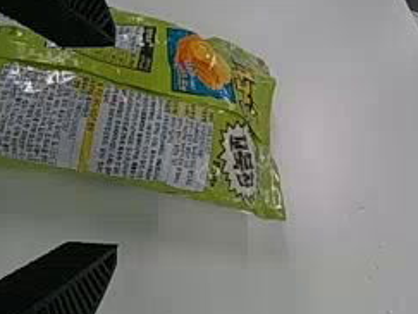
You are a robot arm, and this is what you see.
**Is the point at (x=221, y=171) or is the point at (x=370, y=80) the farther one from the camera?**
the point at (x=370, y=80)

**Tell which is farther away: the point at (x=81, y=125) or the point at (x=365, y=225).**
the point at (x=365, y=225)

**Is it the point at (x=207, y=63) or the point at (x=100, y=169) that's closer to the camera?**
the point at (x=100, y=169)

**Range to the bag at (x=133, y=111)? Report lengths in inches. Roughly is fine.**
around 9 inches

